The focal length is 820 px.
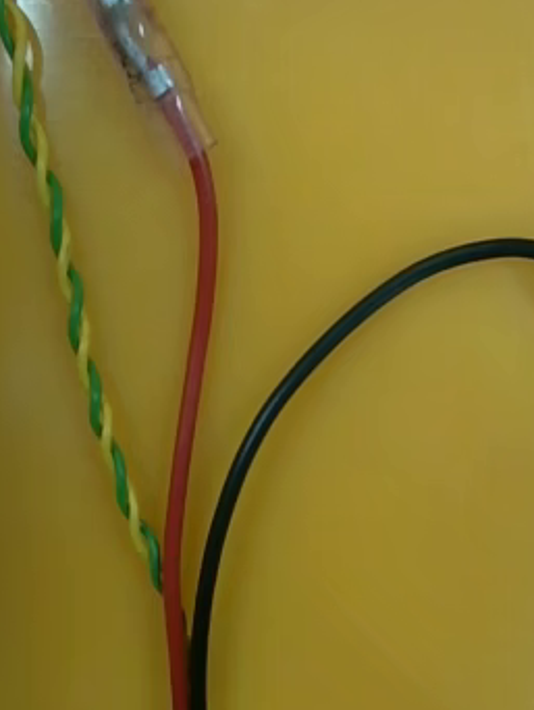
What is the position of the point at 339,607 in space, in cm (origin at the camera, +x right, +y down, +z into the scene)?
(0.8, 2.9, 9.3)

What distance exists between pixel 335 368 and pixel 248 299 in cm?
1.2

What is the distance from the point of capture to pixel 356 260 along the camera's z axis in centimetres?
8.8

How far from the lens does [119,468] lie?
0.092 metres

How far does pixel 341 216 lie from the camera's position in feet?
0.289

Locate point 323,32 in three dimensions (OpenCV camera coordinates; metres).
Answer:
(0.006, -0.032, 0.086)

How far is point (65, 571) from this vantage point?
0.094 meters

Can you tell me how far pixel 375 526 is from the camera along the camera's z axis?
3.62 inches

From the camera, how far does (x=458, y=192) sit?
3.43 inches

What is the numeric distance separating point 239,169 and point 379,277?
0.018 m

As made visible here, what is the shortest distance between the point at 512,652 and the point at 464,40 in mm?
67

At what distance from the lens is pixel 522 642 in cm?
9.3

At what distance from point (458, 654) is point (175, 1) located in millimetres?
78

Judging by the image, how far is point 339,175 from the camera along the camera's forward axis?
3.44 inches

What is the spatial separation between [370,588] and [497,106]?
0.176ft

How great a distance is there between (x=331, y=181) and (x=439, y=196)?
0.037ft

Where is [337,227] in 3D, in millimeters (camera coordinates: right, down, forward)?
(7, -13, 88)

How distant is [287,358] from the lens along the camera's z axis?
9.0 cm
